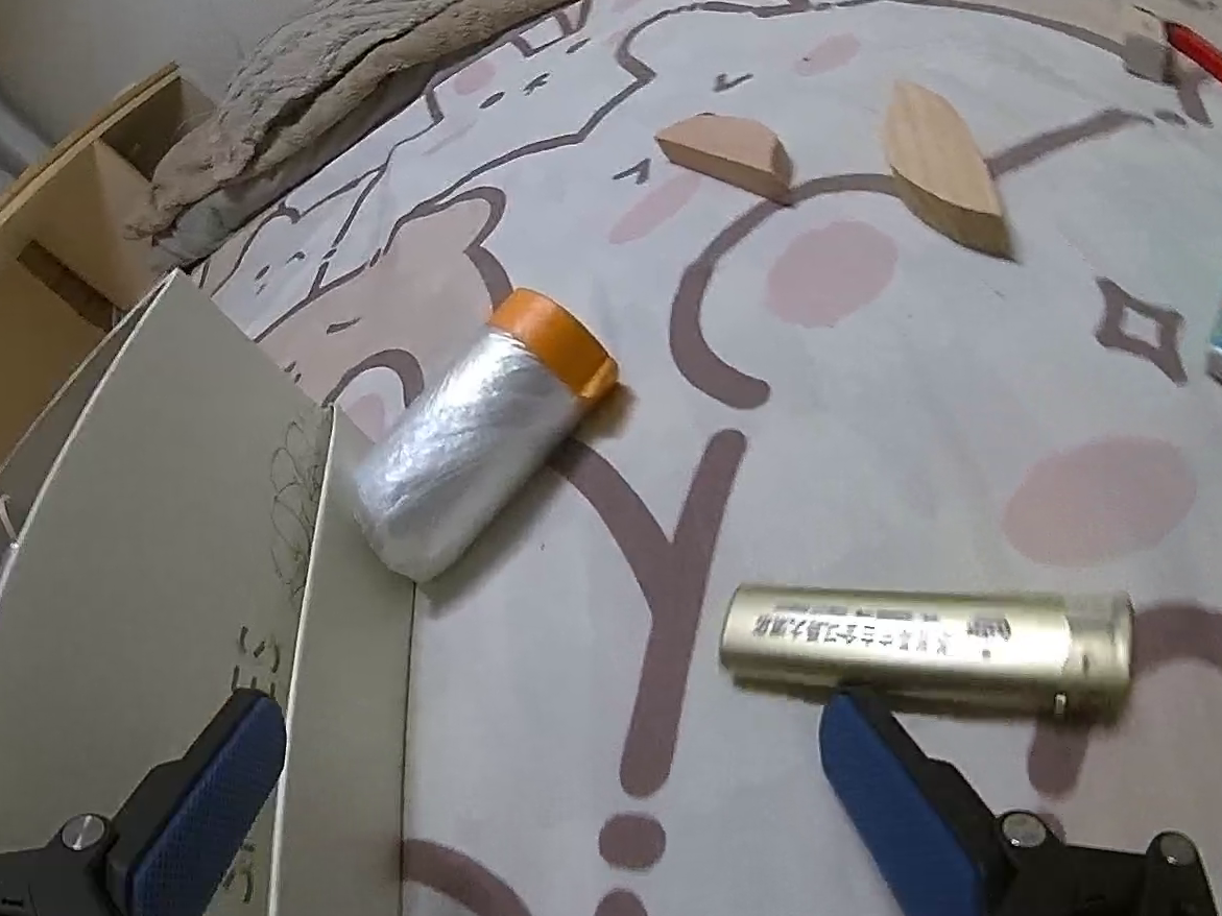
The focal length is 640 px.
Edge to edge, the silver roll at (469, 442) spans 1.5 inches.
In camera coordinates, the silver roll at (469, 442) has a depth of 6.8 inches.
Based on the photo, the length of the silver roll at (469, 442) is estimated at 2.7 inches.
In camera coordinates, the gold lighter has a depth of 3.4 inches.
